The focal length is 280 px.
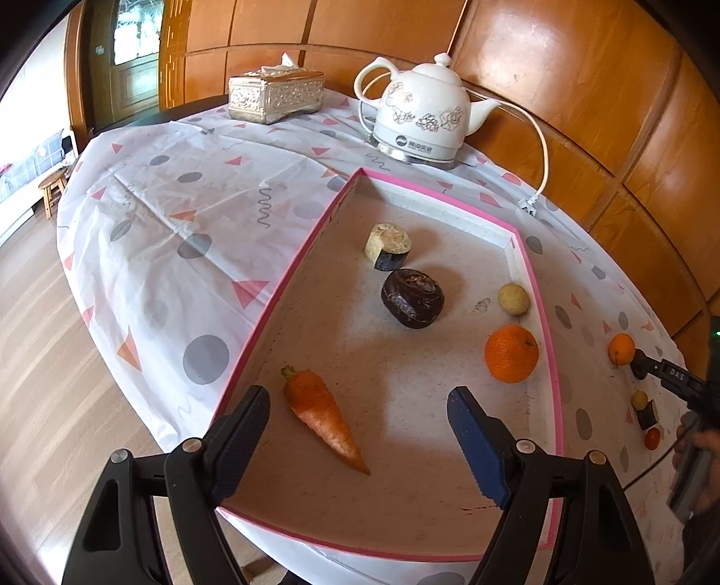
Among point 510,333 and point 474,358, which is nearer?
point 510,333

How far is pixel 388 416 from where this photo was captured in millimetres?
143

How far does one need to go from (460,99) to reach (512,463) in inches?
17.19

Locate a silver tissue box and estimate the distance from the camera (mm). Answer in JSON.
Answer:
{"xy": [276, 96], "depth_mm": 356}

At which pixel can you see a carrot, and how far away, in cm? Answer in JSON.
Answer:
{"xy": [324, 416], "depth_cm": 12.0}

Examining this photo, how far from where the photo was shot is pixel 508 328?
0.536ft

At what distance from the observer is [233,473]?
7.1 cm

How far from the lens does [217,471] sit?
0.062 meters

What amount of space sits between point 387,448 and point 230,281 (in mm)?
144

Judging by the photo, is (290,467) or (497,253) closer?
(290,467)

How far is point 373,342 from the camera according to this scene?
169 millimetres

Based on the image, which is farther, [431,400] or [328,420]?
[431,400]

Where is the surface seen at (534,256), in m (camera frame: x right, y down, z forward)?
(0.220, -0.072, 0.290)

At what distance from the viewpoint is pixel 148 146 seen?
0.295 metres

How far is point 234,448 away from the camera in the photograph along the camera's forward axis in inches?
2.96

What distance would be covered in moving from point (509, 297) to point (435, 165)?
0.274m

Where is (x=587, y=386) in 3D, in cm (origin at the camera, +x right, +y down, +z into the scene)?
(22.3, 7.1, 19.3)

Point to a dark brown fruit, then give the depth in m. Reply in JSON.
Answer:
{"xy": [413, 298], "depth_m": 0.167}

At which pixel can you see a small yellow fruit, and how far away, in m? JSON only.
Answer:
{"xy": [513, 298], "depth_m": 0.203}

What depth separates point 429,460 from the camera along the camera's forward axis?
0.132 meters

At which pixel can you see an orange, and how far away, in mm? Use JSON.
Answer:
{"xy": [511, 353], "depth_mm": 151}

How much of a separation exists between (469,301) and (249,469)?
0.193 meters

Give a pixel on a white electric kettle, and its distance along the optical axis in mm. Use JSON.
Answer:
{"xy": [421, 119], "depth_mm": 313}
